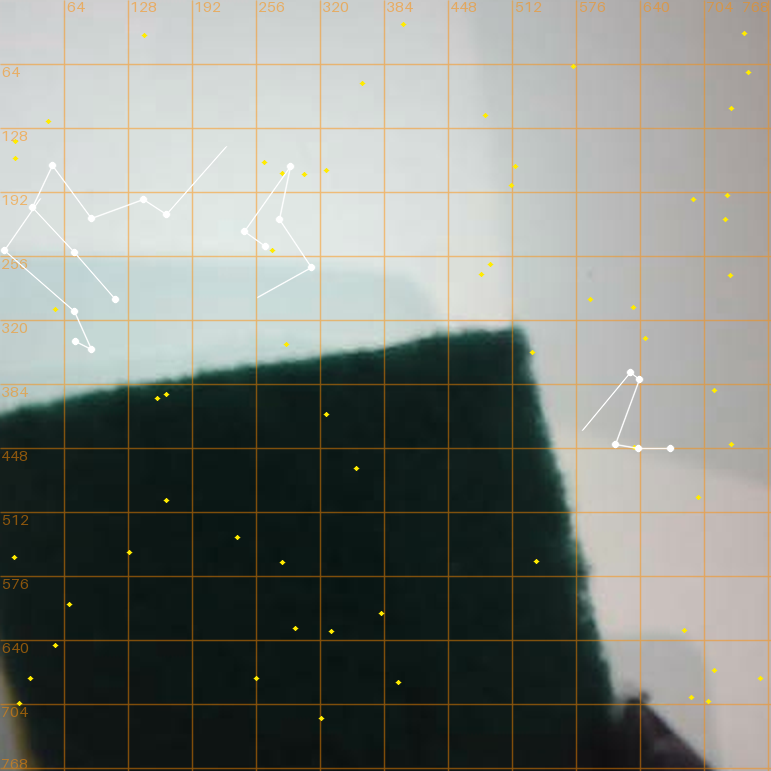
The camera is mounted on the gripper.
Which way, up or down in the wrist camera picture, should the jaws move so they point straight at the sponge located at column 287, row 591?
up
